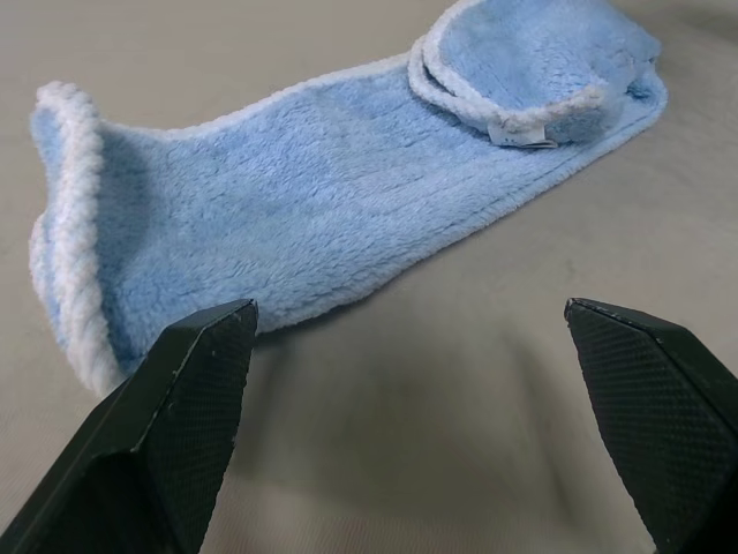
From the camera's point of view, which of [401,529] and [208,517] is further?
[401,529]

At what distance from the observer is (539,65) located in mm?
200

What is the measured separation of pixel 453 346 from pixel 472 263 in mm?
36

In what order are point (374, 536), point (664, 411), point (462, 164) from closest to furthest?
point (664, 411) < point (374, 536) < point (462, 164)

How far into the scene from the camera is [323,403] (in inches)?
5.12

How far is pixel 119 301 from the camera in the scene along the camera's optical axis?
0.336 ft

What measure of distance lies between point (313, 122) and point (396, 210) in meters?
0.049

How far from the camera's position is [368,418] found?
0.130 m

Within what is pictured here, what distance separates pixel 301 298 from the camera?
127 millimetres

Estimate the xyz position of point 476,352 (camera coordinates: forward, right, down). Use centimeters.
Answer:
(14.8, 3.5, 2.4)

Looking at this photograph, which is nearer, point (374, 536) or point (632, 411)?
point (632, 411)

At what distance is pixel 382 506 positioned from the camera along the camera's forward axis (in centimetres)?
11.7

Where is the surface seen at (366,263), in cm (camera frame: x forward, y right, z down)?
(14.0, -0.1, -0.5)

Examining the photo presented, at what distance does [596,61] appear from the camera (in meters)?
0.195

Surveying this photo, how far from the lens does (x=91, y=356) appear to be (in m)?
0.090

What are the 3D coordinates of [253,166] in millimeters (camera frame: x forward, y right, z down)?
(153, -39, -38)

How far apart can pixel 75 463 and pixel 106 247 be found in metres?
0.071

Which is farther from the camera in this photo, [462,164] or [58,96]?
[462,164]

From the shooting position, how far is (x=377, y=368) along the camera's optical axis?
13.9cm

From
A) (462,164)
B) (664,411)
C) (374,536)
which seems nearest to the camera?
(664,411)

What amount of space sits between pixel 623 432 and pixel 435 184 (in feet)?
0.354

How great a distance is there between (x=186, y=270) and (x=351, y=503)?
73 millimetres

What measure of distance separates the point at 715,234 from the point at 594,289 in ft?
0.245
